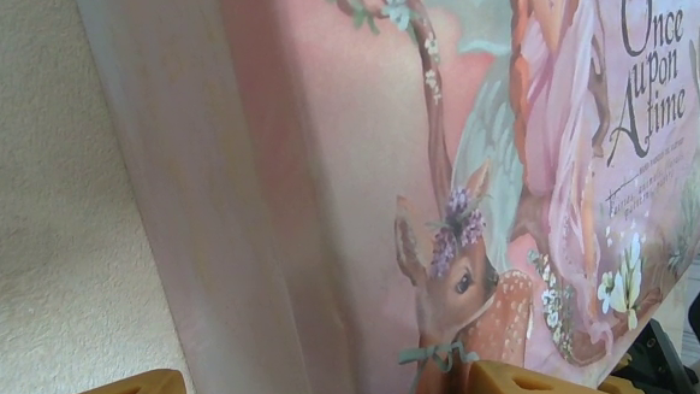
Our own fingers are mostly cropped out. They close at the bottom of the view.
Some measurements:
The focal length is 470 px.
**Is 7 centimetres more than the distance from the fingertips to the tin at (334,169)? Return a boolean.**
true

